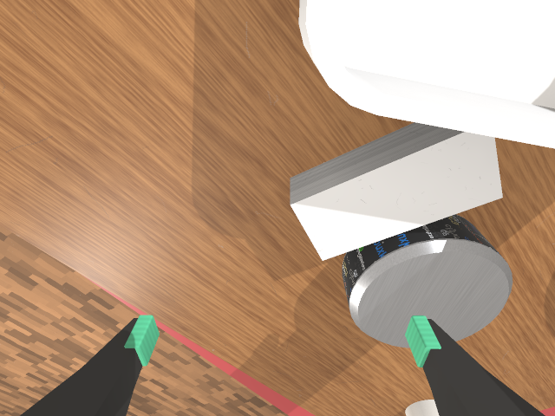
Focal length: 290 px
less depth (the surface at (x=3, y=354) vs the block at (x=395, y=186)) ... the block at (x=395, y=186)
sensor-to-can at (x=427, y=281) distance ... 0.148 metres
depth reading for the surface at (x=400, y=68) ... 0.126 metres
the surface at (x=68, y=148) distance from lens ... 0.154 metres
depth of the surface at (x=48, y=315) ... 1.336 metres
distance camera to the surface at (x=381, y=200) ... 0.133 metres
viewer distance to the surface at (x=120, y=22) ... 0.123 metres
